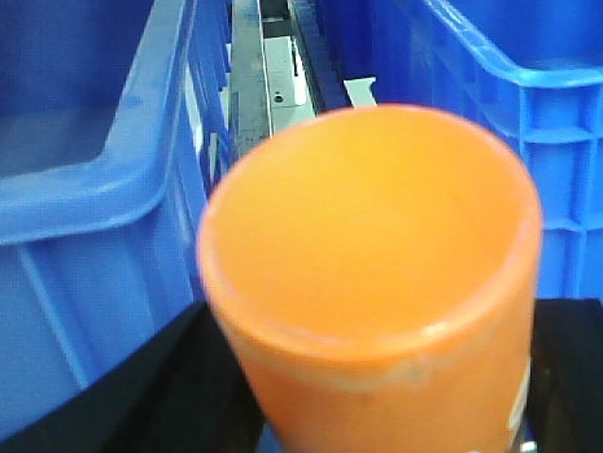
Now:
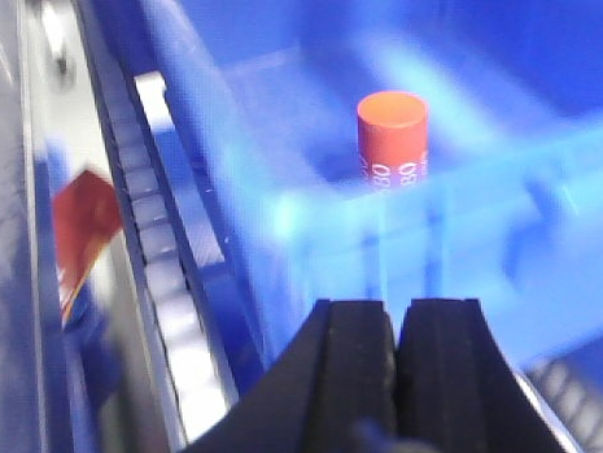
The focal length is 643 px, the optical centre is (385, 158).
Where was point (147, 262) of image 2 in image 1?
hidden
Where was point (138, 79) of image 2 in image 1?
[347, 83]
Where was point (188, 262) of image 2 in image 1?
hidden
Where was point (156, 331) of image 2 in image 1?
hidden
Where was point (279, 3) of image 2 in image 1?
[476, 20]
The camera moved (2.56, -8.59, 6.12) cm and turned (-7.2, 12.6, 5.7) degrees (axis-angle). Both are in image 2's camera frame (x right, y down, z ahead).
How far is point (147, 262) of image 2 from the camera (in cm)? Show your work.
Match in image 1: hidden, so can't triangulate
Estimated depth: about 42.2 cm
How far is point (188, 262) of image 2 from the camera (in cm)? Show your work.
Match in image 1: hidden, so can't triangulate
Estimated depth: about 41.7 cm
